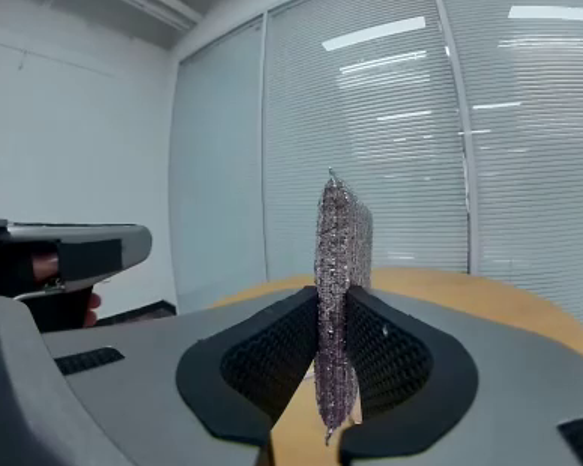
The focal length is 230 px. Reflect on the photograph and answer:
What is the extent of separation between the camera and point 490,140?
60.7 cm

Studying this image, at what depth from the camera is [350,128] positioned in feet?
3.036

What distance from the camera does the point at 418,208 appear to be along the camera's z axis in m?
0.833

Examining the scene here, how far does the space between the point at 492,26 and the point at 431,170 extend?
726 mm

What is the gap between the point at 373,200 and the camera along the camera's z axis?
0.934 metres

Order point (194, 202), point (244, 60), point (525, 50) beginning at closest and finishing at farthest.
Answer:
point (525, 50), point (244, 60), point (194, 202)

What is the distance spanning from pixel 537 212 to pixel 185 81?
2450 millimetres

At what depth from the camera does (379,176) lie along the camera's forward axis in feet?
2.948

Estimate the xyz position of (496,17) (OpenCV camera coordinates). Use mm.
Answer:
(853, -878, 425)

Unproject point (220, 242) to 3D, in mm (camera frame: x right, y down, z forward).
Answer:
(-478, 74, 1544)

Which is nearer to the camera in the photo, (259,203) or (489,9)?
(489,9)

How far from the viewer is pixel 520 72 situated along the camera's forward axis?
1.501 feet

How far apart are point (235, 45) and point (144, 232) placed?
5.603ft

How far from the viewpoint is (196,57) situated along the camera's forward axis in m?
1.503

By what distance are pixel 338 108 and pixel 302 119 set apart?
8.02 inches

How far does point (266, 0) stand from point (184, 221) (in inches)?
68.53

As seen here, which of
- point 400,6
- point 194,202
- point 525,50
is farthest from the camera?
point 194,202

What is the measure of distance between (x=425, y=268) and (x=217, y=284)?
1350 millimetres

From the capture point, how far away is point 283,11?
998mm

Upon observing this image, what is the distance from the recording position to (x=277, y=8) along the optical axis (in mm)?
1005

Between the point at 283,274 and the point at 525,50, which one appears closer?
the point at 525,50

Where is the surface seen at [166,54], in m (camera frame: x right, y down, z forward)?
(-1.307, -1.618, 1.670)

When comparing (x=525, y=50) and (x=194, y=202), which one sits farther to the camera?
(x=194, y=202)
